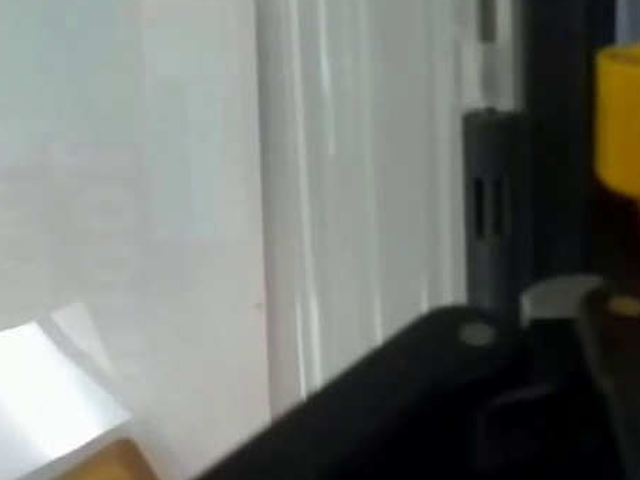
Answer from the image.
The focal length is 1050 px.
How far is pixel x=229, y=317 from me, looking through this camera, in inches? 8.6 in.
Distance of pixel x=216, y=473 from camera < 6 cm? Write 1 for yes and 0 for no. 0
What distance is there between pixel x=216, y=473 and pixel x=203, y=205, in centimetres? 11.4 cm.
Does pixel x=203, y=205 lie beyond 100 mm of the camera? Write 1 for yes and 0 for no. 1
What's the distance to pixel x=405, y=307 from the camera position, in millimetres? 213 mm.
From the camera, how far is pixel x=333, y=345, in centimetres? 21.8 cm.
